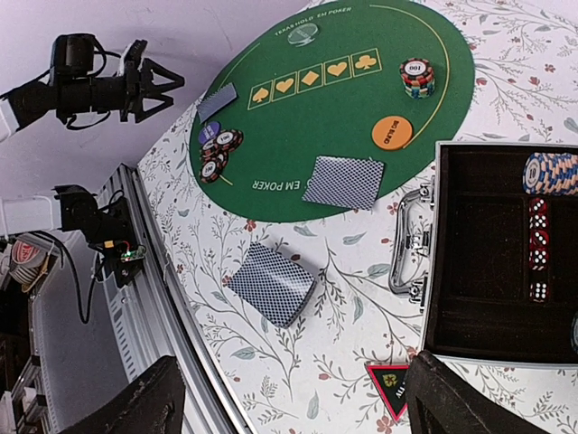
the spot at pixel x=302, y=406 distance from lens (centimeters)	26.8
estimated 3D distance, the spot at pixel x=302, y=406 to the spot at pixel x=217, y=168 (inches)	13.3
